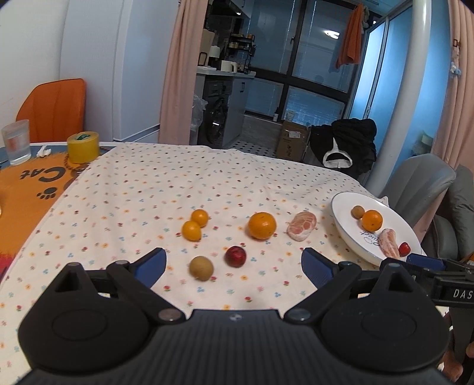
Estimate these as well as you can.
<question>With a barrier placed midway between the yellow tape roll and the brown round fruit located at (201, 268), which side of it in the image, left or right, would the arm reach to grab the yellow tape roll?</question>
<answer>left</answer>
<question>Should a claim that the brown round fruit located at (201, 268) takes up less space than the yellow tape roll be corrected?</question>
<answer>no</answer>
<question>Coming at the yellow tape roll from the same side as the brown round fruit located at (201, 268): is that the right or left in the camera image?</question>
<answer>right</answer>
<question>With a depth crop keeping only points farther than some threshold, which of the yellow tape roll or the small red fruit located at (236, 256) could be kept while the other is removed?</question>
<answer>the yellow tape roll</answer>
<question>To crop the large orange located at (262, 224) out of the photo while keeping the yellow tape roll, which edge should you trim from: top or bottom?</question>
<answer>bottom</answer>
<question>Sorting by position in the frame with the highest in the image listed first, which of the large orange located at (262, 224) or the yellow tape roll comes first?</question>
<answer>the yellow tape roll</answer>
